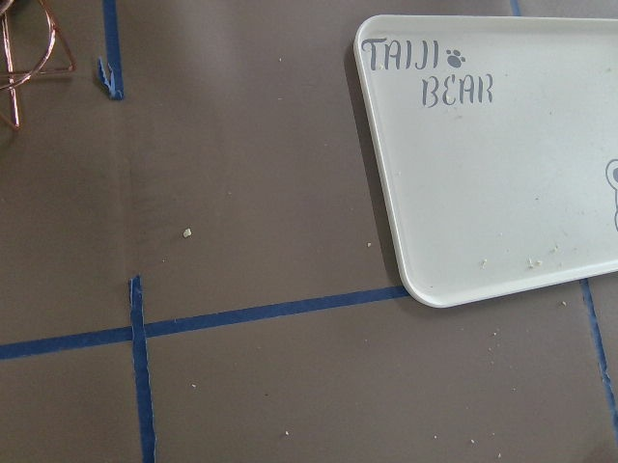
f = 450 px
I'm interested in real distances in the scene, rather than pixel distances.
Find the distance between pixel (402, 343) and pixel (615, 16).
Straight line: 45.4 cm.

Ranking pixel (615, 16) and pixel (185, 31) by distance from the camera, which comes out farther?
Probably pixel (615, 16).

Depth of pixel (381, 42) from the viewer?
About 41.2 cm.

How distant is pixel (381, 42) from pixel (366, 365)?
28.6 cm or so.

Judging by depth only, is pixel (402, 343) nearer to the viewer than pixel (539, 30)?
yep

